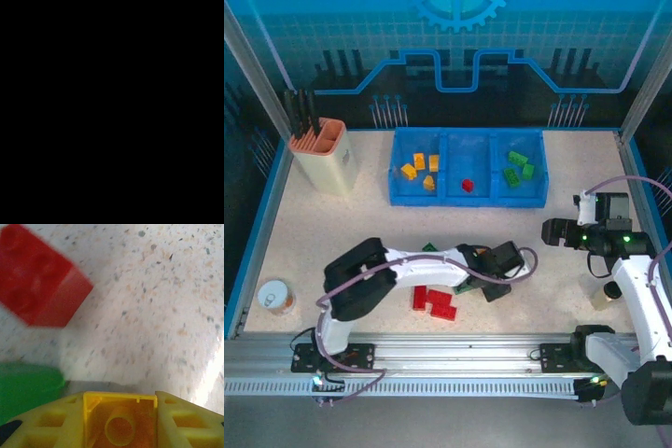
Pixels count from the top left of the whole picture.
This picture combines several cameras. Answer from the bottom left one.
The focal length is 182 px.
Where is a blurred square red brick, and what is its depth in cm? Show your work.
Position in the image: (31, 282)
Edges: (9, 309), (54, 250)
Size in the image = sqrt((54 - 9)^2 + (309 - 250)^2) = 74 px
Physical size ≈ 3.0 cm
Depth = focal length * physical size / size in the image = 182 * 3.0 / 74 = 7.4 cm
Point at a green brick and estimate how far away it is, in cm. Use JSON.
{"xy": [22, 394], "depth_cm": 8.6}
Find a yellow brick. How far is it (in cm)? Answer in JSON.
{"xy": [109, 403], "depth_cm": 8.6}
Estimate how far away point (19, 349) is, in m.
0.112
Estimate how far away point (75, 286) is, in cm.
8.3
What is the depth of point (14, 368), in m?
0.095
